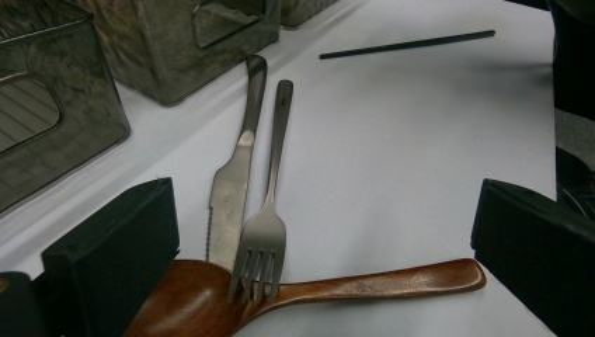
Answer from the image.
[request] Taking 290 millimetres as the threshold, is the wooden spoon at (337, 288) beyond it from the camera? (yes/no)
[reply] no
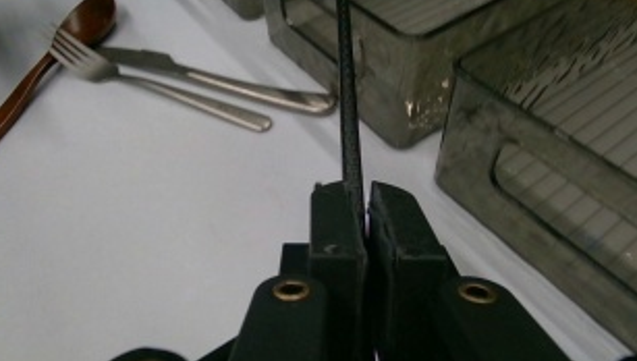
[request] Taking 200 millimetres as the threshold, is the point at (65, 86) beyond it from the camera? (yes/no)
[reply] yes
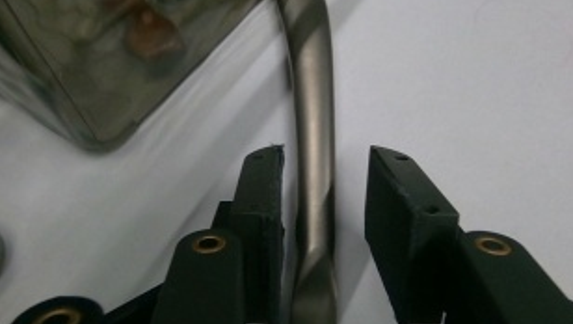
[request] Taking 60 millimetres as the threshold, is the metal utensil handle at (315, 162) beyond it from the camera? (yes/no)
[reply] yes
